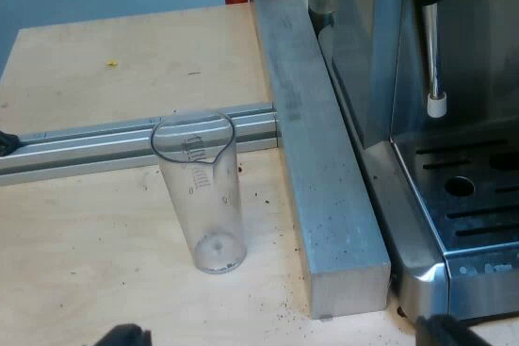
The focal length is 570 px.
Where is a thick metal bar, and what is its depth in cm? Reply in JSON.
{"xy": [345, 256], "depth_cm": 35.3}
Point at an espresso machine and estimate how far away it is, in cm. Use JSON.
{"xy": [447, 82], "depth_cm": 39.3}
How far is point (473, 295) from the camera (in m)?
0.347
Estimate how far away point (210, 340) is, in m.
0.379
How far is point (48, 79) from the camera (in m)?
0.608
